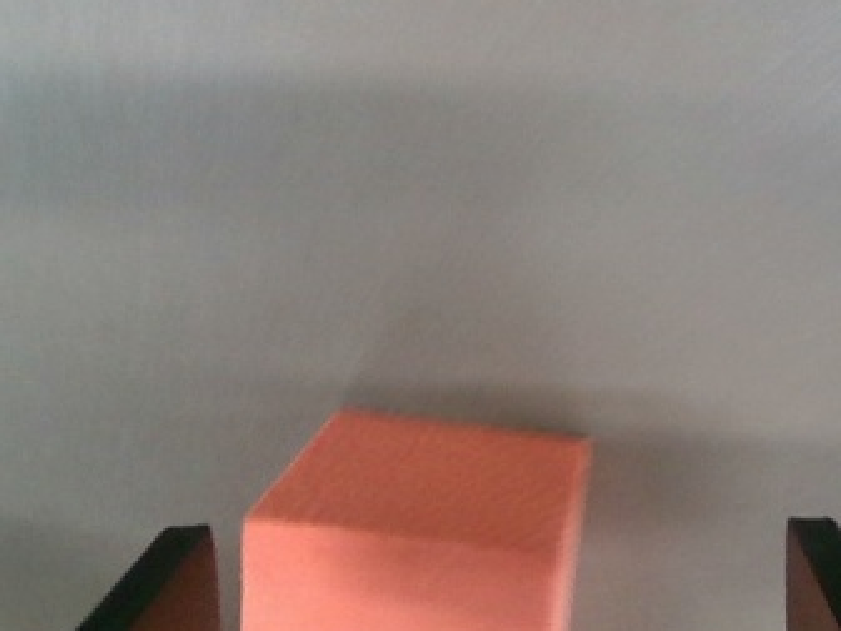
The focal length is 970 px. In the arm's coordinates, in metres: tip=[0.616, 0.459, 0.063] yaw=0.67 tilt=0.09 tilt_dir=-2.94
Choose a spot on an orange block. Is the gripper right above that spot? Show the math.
Orange block: pixel (416, 597)
Where the gripper would land: (512, 510)
Gap right in the picture ≈ -0.016 m
Gap up in the picture ≈ -0.010 m
Picture right, in the arm's axes = (cos(yaw), sin(yaw)) = (cos(0.67), sin(0.67)) = (0.784, 0.621)
Picture up, in the arm's axes = (-sin(yaw), cos(yaw)) = (-0.621, 0.784)
Move = gap right × picture right + gap up × picture up = -0.016 × (0.784, 0.621) + (-0.010) × (-0.621, 0.784) = (-0.006, -0.018) m
New position = tip + move = (0.616, 0.459) + (-0.006, -0.018) = (0.610, 0.441) m
Length of the move = √((-0.006)² + (-0.018)²) = 0.019 m
Lined up (within 0.02 m)? 0.019 < 0.02, so yes
